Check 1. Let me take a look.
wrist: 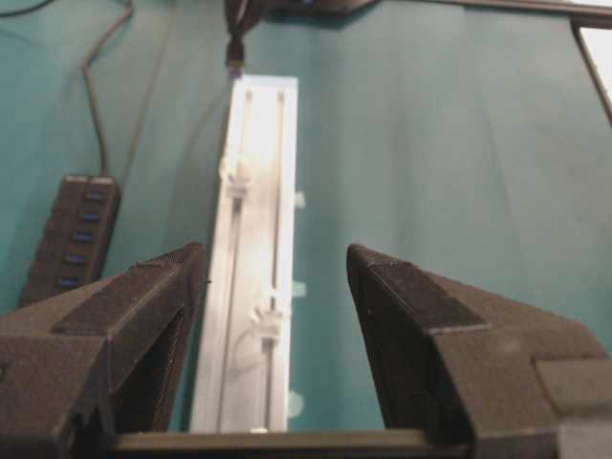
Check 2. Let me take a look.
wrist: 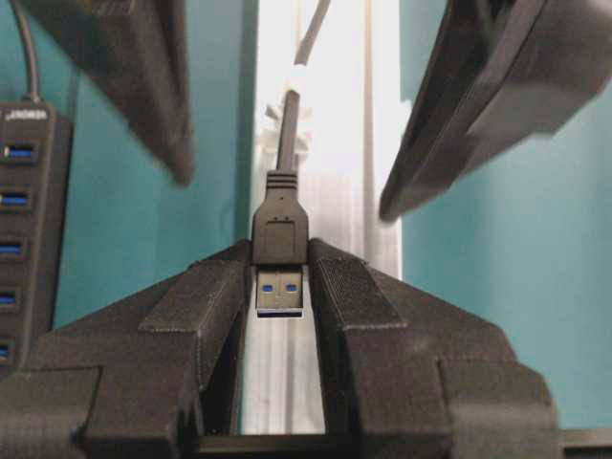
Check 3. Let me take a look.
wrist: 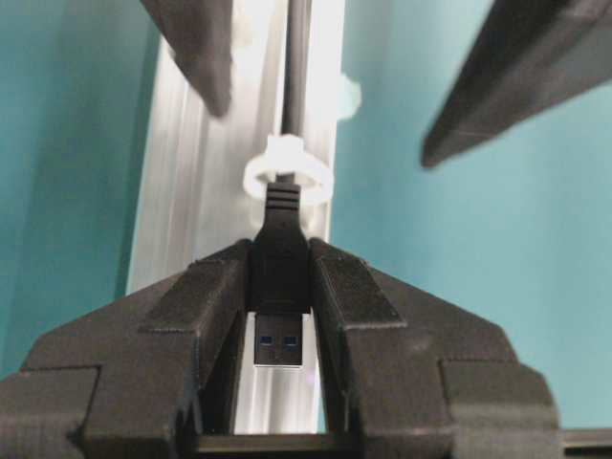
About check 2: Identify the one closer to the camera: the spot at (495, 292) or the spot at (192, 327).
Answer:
the spot at (192, 327)
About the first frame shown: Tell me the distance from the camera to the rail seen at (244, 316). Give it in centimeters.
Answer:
42.6 centimeters
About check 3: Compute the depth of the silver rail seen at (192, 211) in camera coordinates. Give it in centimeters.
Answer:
18.8 centimeters
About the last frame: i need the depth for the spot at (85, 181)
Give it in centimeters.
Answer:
21.4 centimeters
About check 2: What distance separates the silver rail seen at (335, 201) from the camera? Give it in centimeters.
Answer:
24.7 centimeters
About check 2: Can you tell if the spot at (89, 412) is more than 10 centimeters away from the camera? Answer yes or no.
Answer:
no
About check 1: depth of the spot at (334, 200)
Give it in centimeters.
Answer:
52.9 centimeters
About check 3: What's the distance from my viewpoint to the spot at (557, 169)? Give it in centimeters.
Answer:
22.8 centimeters
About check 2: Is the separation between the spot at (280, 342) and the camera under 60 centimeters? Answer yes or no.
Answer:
yes
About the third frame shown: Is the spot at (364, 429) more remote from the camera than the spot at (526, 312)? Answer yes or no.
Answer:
no
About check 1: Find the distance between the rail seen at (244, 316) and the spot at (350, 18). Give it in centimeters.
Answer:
42.2 centimeters
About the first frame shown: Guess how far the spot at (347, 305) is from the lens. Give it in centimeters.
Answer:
46.5 centimeters
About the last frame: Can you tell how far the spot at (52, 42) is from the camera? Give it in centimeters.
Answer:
22.4 centimeters
